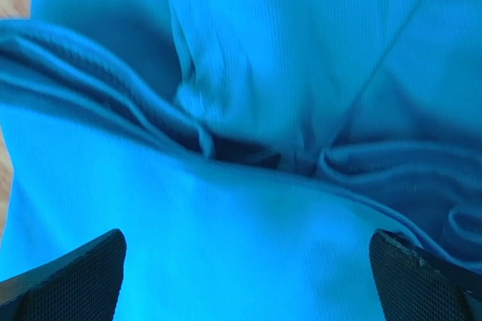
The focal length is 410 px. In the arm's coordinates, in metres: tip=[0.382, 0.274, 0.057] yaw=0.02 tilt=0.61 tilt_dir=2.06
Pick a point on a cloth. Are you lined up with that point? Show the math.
Cloth: pixel (283, 104)
Spot straight below the gripper: (262, 214)
Gap right in the picture: about 0.010 m
Gap up in the picture: about 0.046 m
Picture right, in the arm's axes = (cos(yaw), sin(yaw)) = (cos(0.02), sin(0.02)) = (1.000, 0.020)
Picture up, in the arm's axes = (-sin(yaw), cos(yaw)) = (-0.020, 1.000)
Move = gap right * picture right + gap up * picture up = 0.010 * (1.000, 0.020) + 0.046 * (-0.020, 1.000) = (0.009, 0.046) m
New position = tip + move = (0.382, 0.274) + (0.009, 0.046) = (0.391, 0.320) m
Length of the move = sqrt(0.009^2 + 0.046^2) = 0.047 m
Lined up (within 0.02 m)? 0.047 >= 0.02, so no
